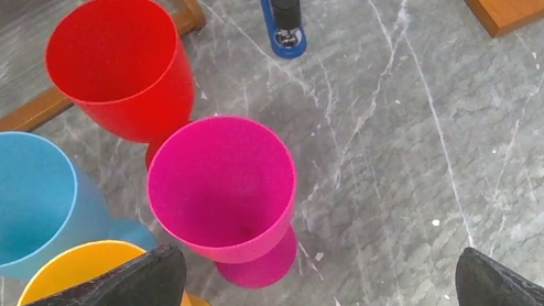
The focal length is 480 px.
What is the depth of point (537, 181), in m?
0.461
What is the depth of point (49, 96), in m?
0.448
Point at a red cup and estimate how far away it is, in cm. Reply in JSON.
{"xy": [120, 72], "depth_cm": 35.4}
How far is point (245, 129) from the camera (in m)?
0.292
